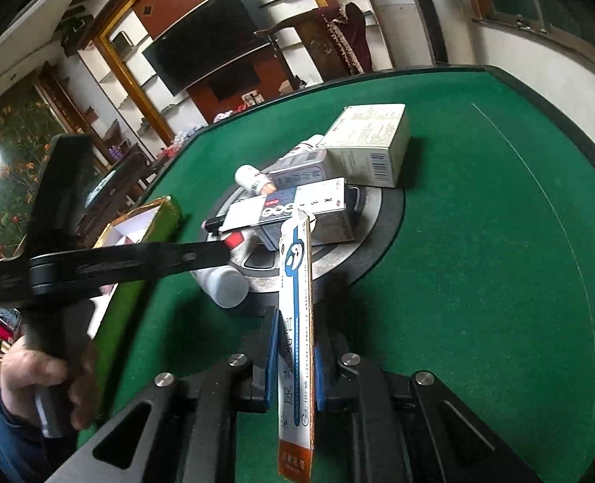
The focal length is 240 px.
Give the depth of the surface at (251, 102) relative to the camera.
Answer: Estimated at 2056 mm.
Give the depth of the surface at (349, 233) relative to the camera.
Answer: Estimated at 176 mm.
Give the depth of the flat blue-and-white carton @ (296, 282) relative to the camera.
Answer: Estimated at 109 mm.
